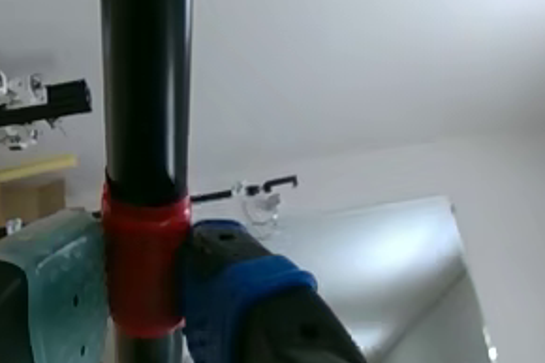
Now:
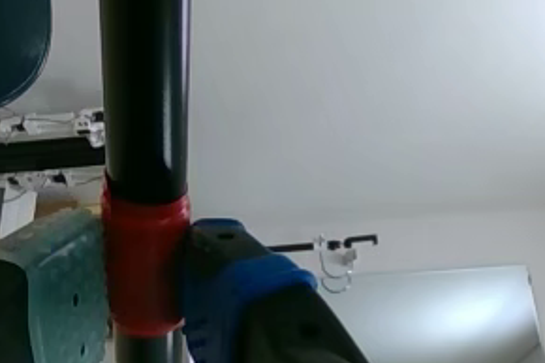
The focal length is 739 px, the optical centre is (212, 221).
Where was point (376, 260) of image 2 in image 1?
[299, 202]
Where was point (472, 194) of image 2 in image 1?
[391, 127]
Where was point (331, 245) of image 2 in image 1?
[250, 190]
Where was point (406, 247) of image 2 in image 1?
[329, 186]
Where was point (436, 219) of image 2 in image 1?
[357, 155]
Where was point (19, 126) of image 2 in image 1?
out of view
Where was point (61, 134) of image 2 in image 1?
out of view
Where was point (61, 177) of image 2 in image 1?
out of view
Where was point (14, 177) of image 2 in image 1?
out of view
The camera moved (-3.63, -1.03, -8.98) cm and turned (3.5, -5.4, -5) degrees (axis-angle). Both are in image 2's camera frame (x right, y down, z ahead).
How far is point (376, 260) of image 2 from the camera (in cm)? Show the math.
Same point in image 1: (299, 202)
Lens distortion: small
Corrected for the turn = (299, 202) rotated by (-3.5, 5.4, 5) degrees = (370, 258)
Disparity in x = 370 − 376 = -6 px, too small to triangulate
Depth ≈ 270.4 cm
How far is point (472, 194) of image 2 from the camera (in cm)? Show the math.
Same point in image 1: (391, 127)
Lens distortion: small
Corrected for the turn = (391, 127) rotated by (-3.5, 5.4, 5) degrees = (471, 190)
Disparity in y = 190 − 194 = -4 px, too small to triangulate
Depth ≈ 255.7 cm
